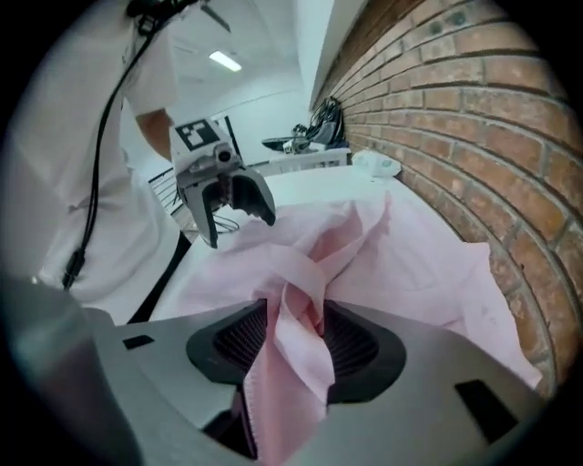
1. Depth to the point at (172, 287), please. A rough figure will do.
22 centimeters.
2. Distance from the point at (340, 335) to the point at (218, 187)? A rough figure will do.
23 centimeters.
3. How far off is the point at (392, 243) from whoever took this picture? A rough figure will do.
20 centimeters.
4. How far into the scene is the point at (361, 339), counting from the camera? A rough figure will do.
6 centimeters.
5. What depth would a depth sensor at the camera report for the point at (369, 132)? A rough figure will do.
53 centimeters.
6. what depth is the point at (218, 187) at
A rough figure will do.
19 centimeters.
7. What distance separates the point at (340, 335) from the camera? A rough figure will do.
8 centimeters.
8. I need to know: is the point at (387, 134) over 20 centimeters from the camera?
Yes.
